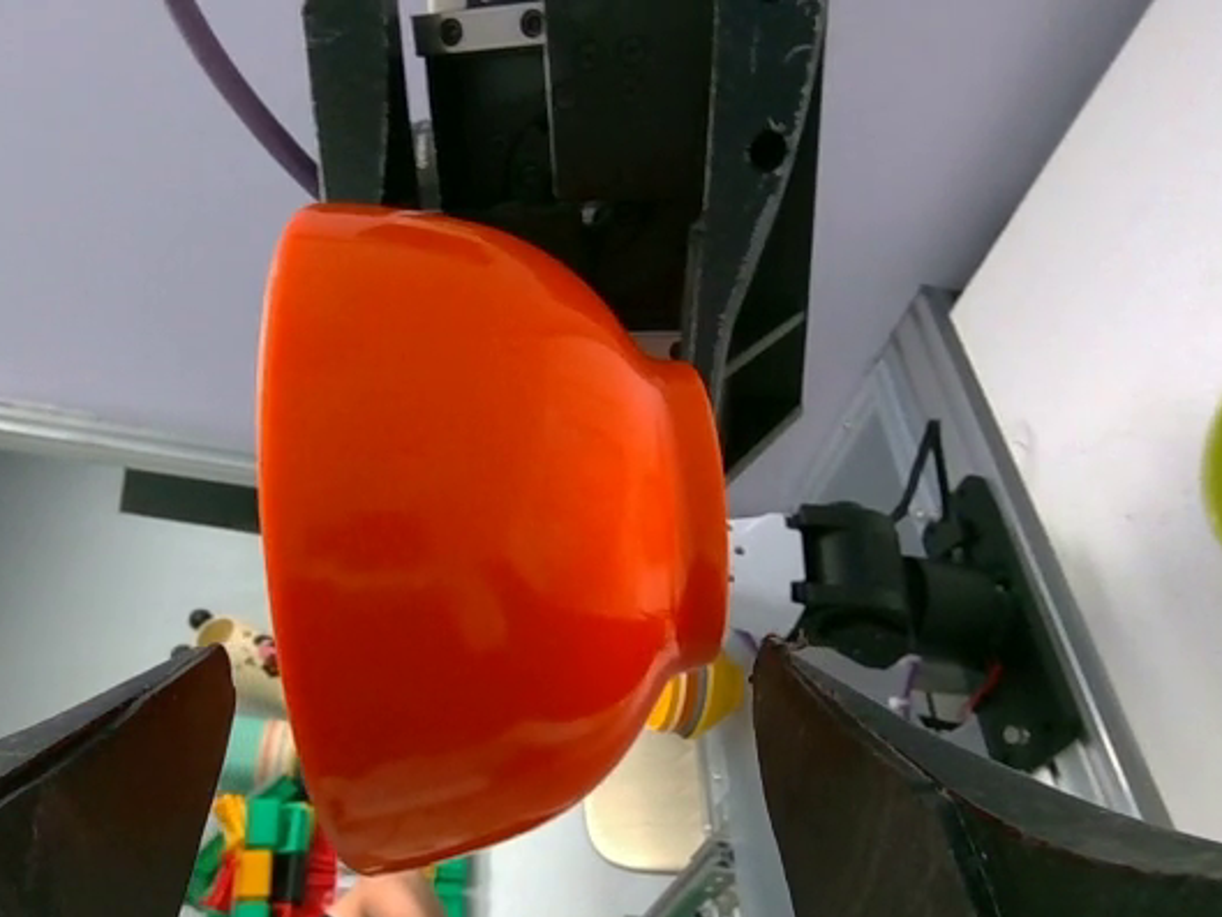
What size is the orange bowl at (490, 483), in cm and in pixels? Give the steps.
True span ≈ 8.5 cm
Edges: (477, 227), (511, 834)
Span in the image = √((511 - 477)² + (834 - 227)²) = 608 px
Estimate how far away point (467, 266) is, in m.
0.119
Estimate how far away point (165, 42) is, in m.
0.602
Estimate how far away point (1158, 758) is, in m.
0.446
